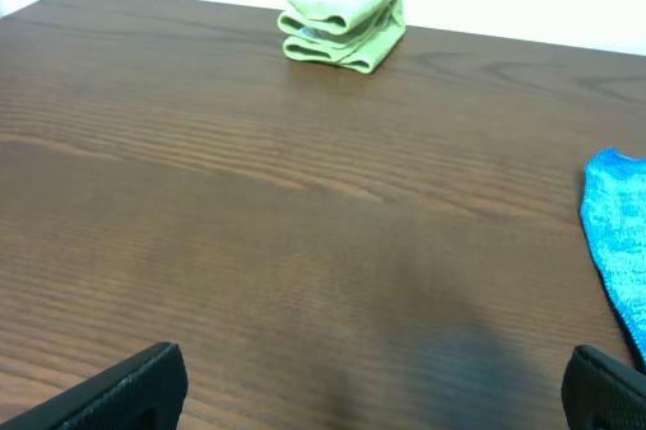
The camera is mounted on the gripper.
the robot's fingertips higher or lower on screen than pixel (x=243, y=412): higher
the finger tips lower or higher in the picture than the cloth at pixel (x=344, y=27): lower
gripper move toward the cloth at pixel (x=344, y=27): left by 2.8 cm, then up by 6.4 cm, then forward by 40.4 cm
